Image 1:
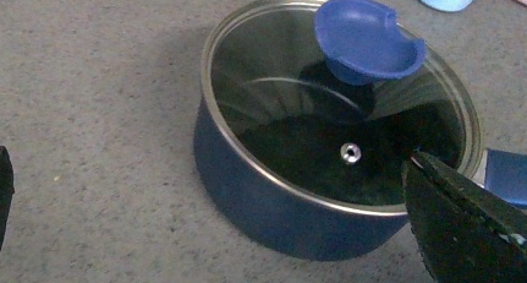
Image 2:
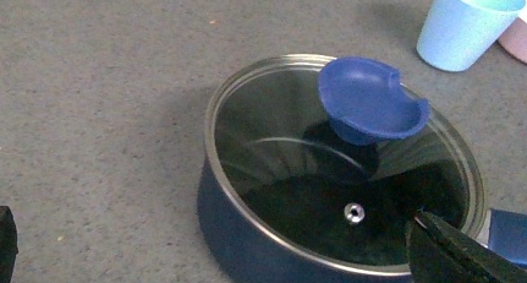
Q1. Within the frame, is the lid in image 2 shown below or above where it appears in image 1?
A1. below

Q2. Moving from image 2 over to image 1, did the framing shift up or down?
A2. down

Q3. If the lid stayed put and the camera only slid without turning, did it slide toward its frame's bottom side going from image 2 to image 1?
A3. yes

